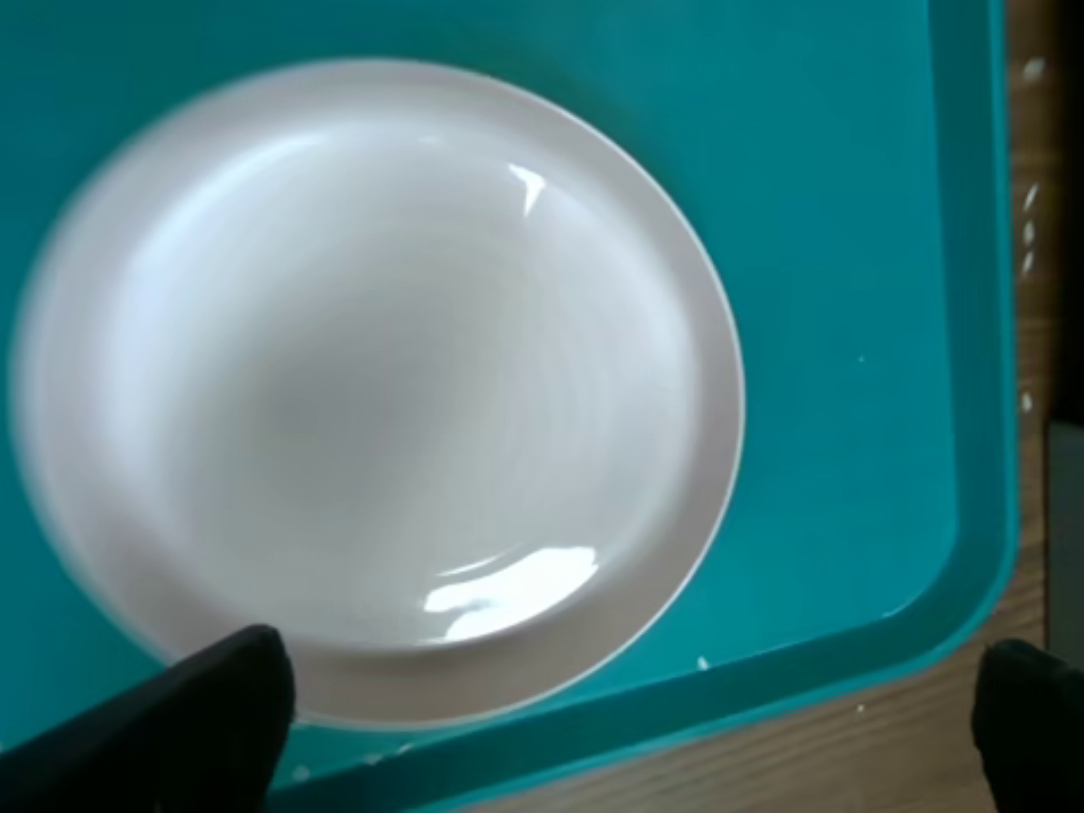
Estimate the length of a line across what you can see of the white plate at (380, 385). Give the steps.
Real span ≈ 19.3 cm
Edge pixels: (50, 245), (711, 532)
Span in pixels = √((711 - 50)² + (532 - 245)²) = 721 px
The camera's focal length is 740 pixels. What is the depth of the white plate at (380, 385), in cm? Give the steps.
Depth = focal length · real span / span in pixels = 740 · 19.3 / 721 = 19.8 cm
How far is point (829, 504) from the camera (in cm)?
25.1
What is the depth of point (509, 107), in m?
0.195
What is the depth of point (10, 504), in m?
0.199
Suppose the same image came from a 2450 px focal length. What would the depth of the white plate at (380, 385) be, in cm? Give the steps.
Depth = focal length · real span / span in pixels = 2450 · 19.3 / 721 = 65.6 cm
